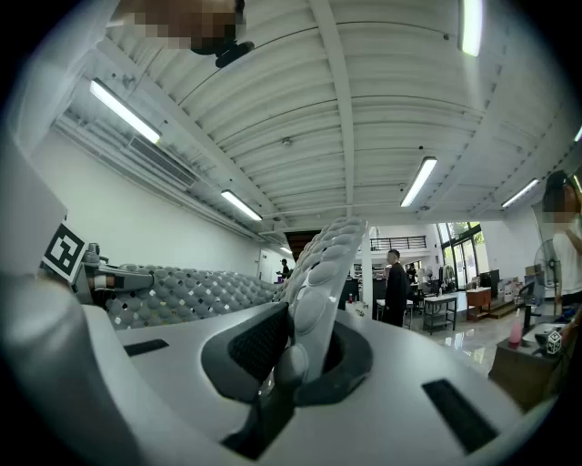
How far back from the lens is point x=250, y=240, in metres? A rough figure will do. Somewhere near 4.76 metres.
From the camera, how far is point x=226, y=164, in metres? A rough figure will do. Roughly 1.98 metres.
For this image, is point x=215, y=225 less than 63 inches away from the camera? No
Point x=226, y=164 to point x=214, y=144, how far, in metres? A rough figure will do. Close to 0.38 metres.
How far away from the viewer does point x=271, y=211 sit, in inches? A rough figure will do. About 133 inches.
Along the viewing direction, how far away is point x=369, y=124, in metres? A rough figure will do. Close to 1.50 metres.
